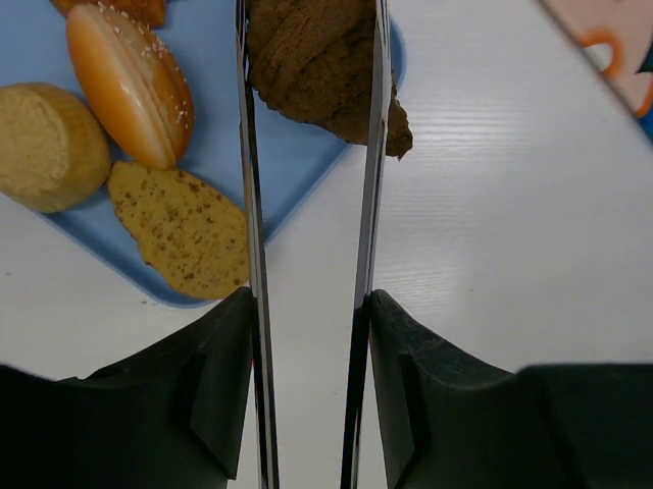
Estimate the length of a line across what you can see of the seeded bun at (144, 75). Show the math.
Real span ≈ 4.8 cm
Edge pixels: (91, 105), (174, 59)
Span in the image = √((174 − 91)² + (105 − 59)²) = 95 px
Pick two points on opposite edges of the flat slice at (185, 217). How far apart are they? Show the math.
Real span ≈ 6.1 cm
Edge pixels: (144, 262), (213, 187)
Span in the image = √((213 − 144)² + (262 − 187)²) = 102 px
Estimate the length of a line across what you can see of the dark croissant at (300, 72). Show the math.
Real span ≈ 5.2 cm
Edge pixels: (252, 72), (371, 72)
Span in the image = 371 − 252 = 119 px
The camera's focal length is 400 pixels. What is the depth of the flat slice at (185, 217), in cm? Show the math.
Depth = focal length × real span ÷ span in the image = 400 × 6.1 ÷ 102 = 23.9 cm
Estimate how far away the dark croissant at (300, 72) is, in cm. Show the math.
Depth = focal length × real span ÷ span in the image = 400 × 5.2 ÷ 119 = 17.5 cm
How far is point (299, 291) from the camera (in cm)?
26.9
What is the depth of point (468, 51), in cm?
25.0
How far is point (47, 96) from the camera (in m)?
0.197
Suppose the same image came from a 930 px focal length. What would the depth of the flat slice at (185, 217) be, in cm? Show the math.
Depth = focal length × real span ÷ span in the image = 930 × 6.1 ÷ 102 = 55.6 cm
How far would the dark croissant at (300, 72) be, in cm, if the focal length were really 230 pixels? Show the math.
Depth = focal length × real span ÷ span in the image = 230 × 5.2 ÷ 119 = 10.1 cm
